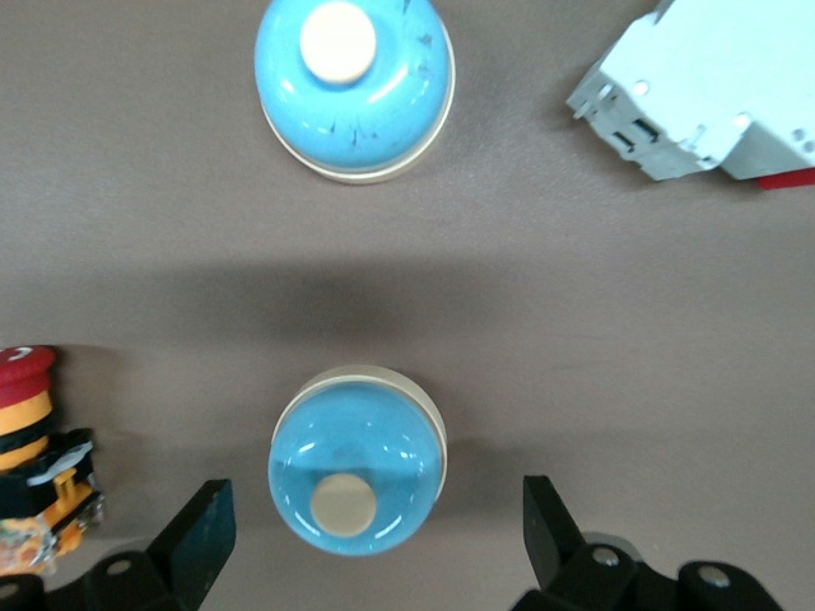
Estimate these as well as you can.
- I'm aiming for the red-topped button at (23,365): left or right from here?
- Left.
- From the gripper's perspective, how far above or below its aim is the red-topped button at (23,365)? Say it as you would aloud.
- Up by four centimetres.
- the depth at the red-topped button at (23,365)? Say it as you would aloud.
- Seventeen centimetres.
